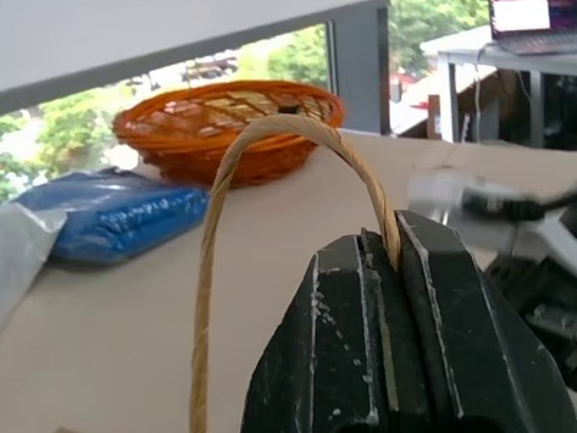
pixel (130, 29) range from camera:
83.6 cm.
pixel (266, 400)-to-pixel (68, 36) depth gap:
71.0 cm.
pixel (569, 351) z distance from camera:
24.1 cm.
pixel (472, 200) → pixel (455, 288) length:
19.0 cm.
